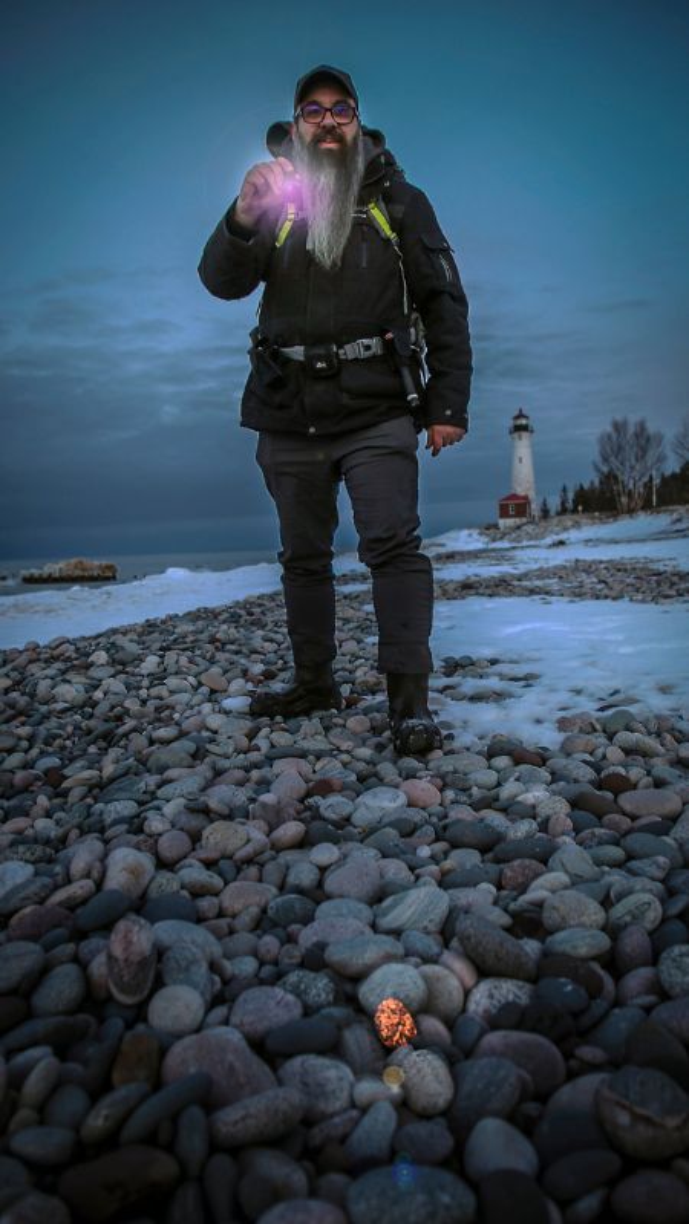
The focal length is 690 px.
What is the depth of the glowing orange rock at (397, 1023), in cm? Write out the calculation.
Opposite edges: (394, 997), (394, 1049)
Actual span ≈ 9.0 cm
Apparent span = 1049 − 997 = 52 px
Depth = focal length × actual span / apparent span = 690 × 9.0 / 52 = 119.4 cm
